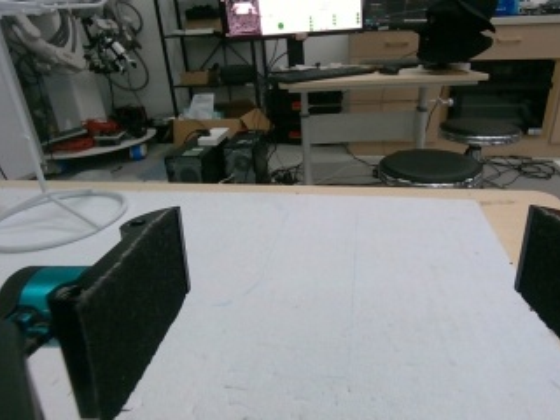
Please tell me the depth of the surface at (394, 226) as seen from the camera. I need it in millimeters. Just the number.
361

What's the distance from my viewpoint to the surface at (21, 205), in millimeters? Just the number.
457

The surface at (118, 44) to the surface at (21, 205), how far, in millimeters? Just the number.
2672

